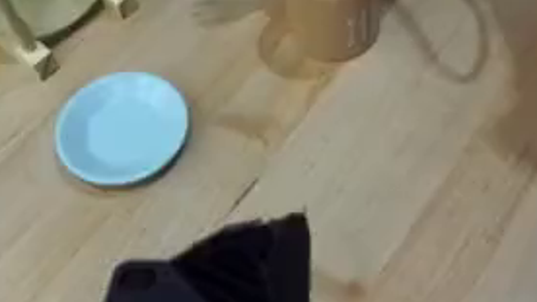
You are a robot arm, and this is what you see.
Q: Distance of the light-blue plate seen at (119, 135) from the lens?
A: 0.429 m
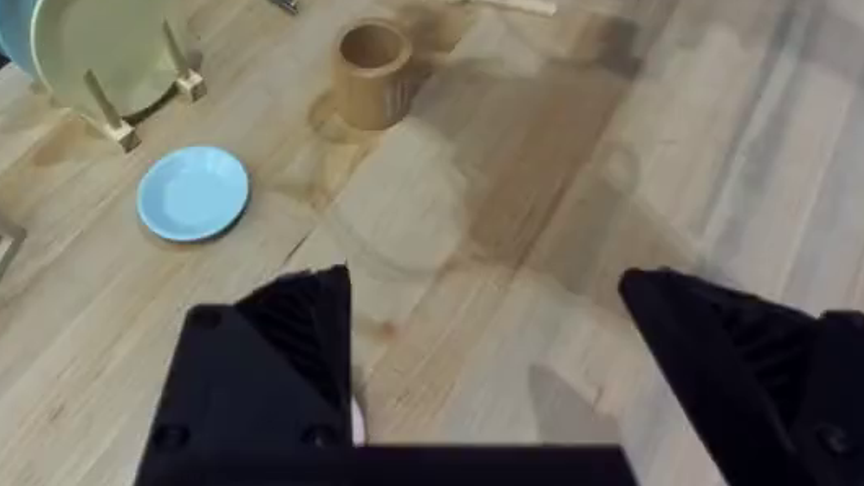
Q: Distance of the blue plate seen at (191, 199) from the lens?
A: 0.428 m
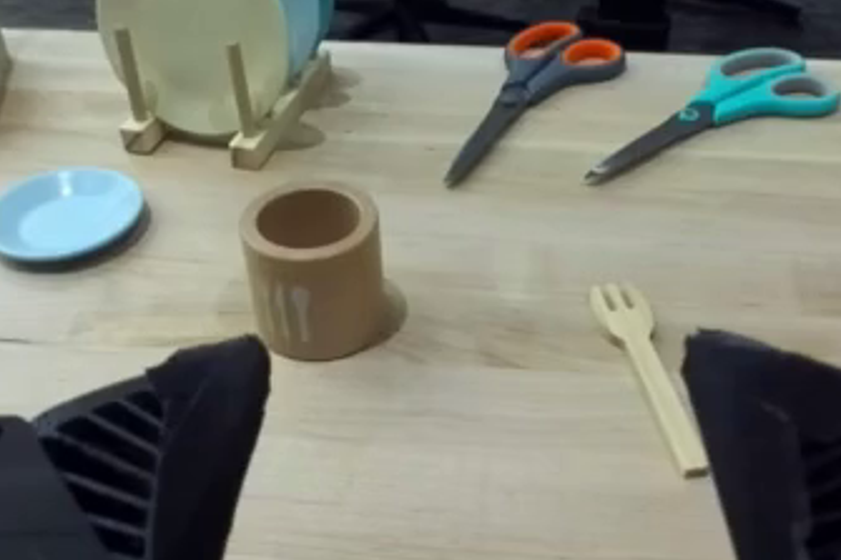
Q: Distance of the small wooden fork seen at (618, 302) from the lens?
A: 0.434 m
